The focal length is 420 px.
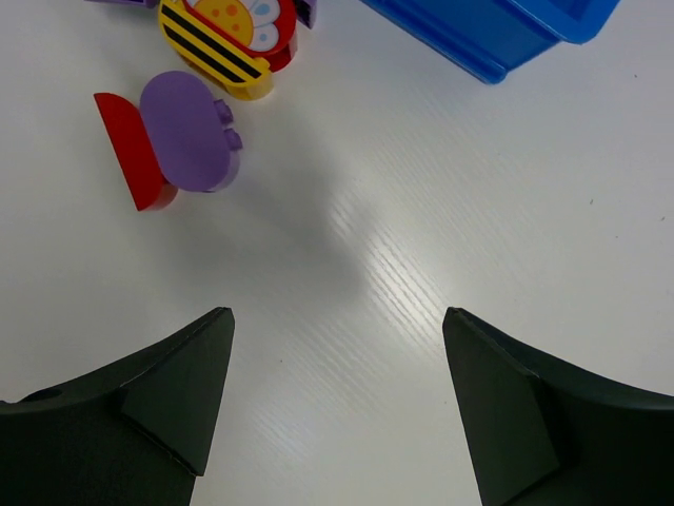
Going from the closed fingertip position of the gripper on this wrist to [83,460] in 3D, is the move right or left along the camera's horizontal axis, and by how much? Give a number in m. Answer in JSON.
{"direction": "left", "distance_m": 0.038}

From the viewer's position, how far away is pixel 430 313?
0.273 metres

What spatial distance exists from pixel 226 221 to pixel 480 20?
0.584 ft

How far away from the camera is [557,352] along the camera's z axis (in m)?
0.285

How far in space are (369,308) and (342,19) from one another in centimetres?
17.7

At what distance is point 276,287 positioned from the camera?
0.262 metres

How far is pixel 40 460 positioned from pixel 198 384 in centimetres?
5.9

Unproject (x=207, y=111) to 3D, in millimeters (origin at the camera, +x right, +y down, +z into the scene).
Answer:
(-72, -77, 217)

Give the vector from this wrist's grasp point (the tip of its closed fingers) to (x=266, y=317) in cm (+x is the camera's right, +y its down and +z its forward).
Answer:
(-4.7, 1.7, 11.6)

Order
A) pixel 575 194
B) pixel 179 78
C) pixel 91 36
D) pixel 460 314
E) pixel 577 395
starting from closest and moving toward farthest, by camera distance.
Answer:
pixel 577 395, pixel 460 314, pixel 179 78, pixel 91 36, pixel 575 194

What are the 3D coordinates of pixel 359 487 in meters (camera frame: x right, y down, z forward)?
(0.010, 0.160, 0.286)

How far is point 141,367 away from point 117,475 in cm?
2.3

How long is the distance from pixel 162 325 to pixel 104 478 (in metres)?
0.204

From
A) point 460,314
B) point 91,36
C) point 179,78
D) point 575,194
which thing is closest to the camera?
point 460,314

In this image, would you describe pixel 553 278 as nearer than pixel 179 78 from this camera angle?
No

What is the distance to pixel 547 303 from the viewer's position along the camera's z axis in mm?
280

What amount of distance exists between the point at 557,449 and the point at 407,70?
0.763ft

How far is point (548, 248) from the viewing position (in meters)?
0.274

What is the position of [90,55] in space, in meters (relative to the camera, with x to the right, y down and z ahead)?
(-0.146, -0.116, 0.235)

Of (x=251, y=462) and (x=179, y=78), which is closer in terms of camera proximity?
(x=179, y=78)

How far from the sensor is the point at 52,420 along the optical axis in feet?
0.187

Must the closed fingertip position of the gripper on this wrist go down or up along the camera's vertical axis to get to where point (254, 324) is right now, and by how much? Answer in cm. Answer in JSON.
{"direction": "down", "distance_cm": 2.1}

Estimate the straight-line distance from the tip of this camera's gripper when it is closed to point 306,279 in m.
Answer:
0.117

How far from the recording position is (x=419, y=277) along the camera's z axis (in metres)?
0.269

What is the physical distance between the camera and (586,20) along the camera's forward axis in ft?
0.572

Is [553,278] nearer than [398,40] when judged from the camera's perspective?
No

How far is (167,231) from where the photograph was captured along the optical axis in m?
0.252
